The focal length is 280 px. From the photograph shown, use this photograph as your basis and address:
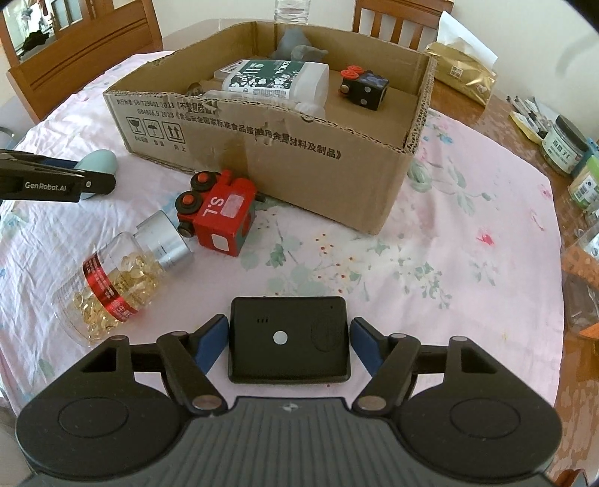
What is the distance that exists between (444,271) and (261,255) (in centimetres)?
13.1

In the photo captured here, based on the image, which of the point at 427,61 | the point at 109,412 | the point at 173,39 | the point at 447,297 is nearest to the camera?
the point at 109,412

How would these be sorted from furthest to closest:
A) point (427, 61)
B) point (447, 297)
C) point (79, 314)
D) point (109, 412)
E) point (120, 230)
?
point (427, 61), point (120, 230), point (447, 297), point (79, 314), point (109, 412)

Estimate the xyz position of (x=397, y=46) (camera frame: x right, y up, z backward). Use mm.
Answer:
(129, 254, -245)

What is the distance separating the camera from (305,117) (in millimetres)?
131

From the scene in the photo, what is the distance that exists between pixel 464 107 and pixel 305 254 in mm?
364

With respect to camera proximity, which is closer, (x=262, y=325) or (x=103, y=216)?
(x=262, y=325)

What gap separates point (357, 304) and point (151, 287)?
0.126 metres

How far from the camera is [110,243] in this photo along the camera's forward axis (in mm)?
139

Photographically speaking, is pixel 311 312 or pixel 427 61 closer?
pixel 311 312

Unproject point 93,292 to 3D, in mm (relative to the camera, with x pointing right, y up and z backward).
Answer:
(-108, -19, -124)

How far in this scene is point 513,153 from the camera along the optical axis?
0.272 m

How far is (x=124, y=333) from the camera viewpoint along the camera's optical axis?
155 mm

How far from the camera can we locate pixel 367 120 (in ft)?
0.797

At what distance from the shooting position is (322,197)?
0.175 metres

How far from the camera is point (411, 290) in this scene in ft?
0.570

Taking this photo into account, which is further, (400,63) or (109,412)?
(400,63)

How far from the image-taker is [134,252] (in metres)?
0.138

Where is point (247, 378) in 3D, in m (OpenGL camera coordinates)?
(-0.021, -0.060, -0.127)

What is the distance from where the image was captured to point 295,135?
14.2 centimetres

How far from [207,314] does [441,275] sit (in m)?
0.162

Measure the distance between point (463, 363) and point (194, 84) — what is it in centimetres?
32.9

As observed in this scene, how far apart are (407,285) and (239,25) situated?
1.208ft
